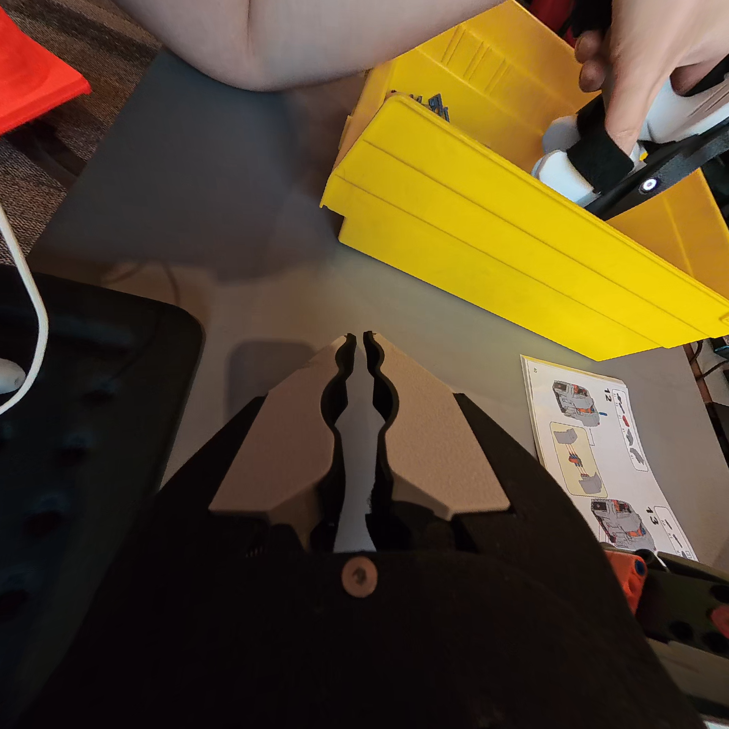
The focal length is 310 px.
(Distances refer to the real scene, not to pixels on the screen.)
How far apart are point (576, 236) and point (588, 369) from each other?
16.2 centimetres

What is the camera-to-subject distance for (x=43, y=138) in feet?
2.857

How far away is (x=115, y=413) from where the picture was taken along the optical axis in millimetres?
121

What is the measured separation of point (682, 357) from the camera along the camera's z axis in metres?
0.357

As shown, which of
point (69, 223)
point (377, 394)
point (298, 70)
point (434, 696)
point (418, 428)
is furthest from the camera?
point (298, 70)

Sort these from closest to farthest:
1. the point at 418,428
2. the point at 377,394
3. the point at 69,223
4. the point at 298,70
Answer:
the point at 418,428
the point at 377,394
the point at 69,223
the point at 298,70

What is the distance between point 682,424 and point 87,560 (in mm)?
464

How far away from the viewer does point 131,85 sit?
1039mm

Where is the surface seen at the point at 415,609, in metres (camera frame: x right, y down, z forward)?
(0.008, 0.037, 0.047)

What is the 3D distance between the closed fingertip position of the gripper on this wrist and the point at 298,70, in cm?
19.4

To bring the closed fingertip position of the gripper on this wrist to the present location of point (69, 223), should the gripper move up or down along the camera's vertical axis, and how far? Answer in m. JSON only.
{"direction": "up", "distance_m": 0.059}

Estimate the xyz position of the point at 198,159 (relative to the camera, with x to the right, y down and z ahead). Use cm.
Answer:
(-10.9, -13.4, 20.0)

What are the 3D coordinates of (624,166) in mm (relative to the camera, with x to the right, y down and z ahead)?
(162, -124, 191)

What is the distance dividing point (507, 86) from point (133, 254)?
0.333 metres

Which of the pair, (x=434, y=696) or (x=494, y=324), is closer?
(x=434, y=696)

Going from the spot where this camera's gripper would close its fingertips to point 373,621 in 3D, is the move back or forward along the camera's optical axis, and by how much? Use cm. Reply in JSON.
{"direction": "back", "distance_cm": 10.8}

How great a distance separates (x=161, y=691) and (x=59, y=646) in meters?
0.100

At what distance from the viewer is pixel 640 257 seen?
171mm

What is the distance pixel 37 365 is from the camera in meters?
0.113

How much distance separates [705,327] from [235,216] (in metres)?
0.326

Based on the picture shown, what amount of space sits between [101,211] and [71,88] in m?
1.153

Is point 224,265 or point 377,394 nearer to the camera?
point 377,394

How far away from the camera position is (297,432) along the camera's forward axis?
8.3 cm

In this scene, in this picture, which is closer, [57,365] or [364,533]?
[57,365]

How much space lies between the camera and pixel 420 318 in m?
0.226

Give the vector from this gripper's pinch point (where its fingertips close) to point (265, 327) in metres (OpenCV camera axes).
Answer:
(-0.056, -0.008, 0.024)

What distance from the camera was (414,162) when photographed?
151 mm
